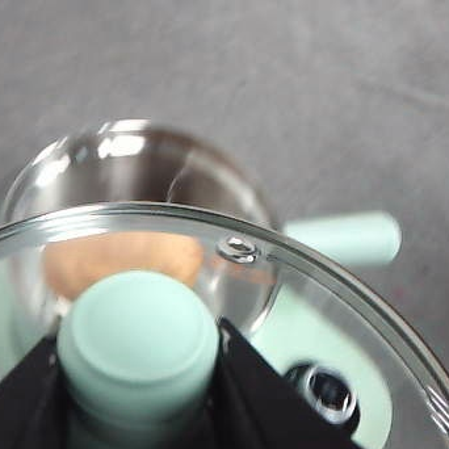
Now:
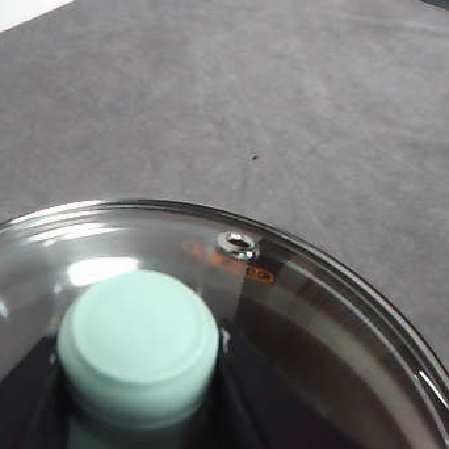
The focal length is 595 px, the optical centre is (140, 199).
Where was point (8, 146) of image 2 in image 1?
[62, 57]
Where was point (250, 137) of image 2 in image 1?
[241, 66]
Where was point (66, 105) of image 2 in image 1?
[106, 28]
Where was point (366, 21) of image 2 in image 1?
out of view
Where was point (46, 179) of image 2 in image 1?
[88, 85]
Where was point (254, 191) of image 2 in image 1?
[236, 108]
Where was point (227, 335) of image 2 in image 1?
on the gripper
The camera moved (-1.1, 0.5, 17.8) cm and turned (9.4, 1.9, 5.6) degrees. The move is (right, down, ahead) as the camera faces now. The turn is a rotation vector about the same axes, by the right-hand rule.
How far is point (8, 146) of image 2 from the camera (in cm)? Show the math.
In image 1: (62, 57)
Lens distortion: small
With the camera's turn undone = (62, 57) rotated by (-9.4, -1.9, -5.6) degrees = (35, 166)
Disparity in x = 35 − 8 = 27 px
Pixels from centre = 35 − 140 = -105 px
Depth = (focal length × move right − pixels from centre × move ahead) ÷ disparity = (595 × (-1.1) − (-105) × 17.8) ÷ 27 = (-654.5 − (-1869)) ÷ 27 = 1214.5 ÷ 27 = 45.0 cm
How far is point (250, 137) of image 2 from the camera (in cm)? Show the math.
In image 1: (241, 66)
Lens distortion: small
With the camera's turn undone = (241, 66) rotated by (-9.4, -1.9, -5.6) degrees = (210, 158)
Disparity in x = 210 − 250 = -40 px
Pixels from centre = 210 − 140 = 70 px
Depth = (focal length × move right − pixels from centre × move ahead) ÷ disparity = (595 × (-1.1) − 70 × 17.8) ÷ (-40) = (-654.5 − 1246) ÷ (-40) = -1900.5 ÷ (-40) = 47.5 cm
